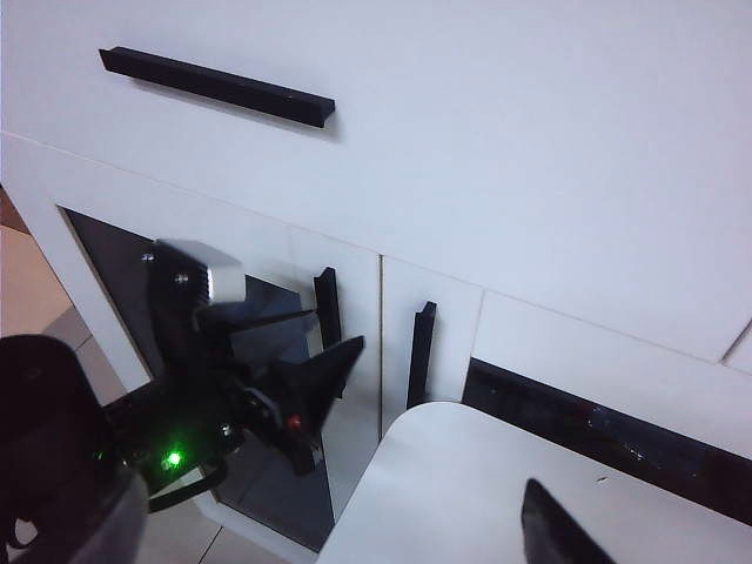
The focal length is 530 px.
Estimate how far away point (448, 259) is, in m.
0.313
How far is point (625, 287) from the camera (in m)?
0.271
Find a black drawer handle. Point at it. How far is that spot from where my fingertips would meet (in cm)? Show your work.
Where the fingertips would meet: pixel (332, 488), depth ≈ 9.6 cm
Black drawer handle: pixel (270, 99), depth ≈ 27.6 cm
Ahead = object depth - fingertip depth = 27.6 - 9.6 = 18.0 cm
Right of the fingertips ≈ -4.9 cm
Down from the fingertips ≈ -13.0 cm
Straight-line distance = √(ahead² + right² + down²) = √(18.0² + (-4.9)² + (-13.0)²) = 22.7 cm
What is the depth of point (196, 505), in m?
1.082
